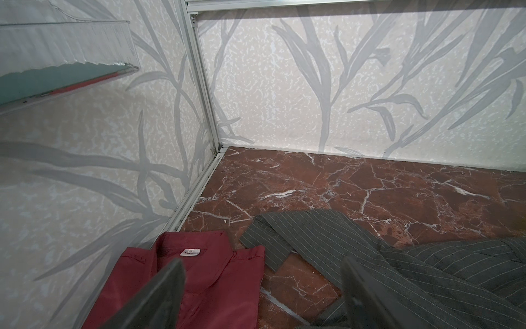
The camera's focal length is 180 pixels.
How should the TCP move vertically in its camera image, up or down, to point straight at the pinstriped cloth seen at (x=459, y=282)?

down

I need to know whether the maroon shirt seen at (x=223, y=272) is less than 490 millimetres from the hand's fingertips. Answer yes or no.

yes

How far across, left or right, is the pinstriped cloth from the jaws? Roughly is fine.

right 334 millimetres

How far ahead along the tool axis is the pinstriped cloth from the TCP? Roughly is fine.

128 millimetres

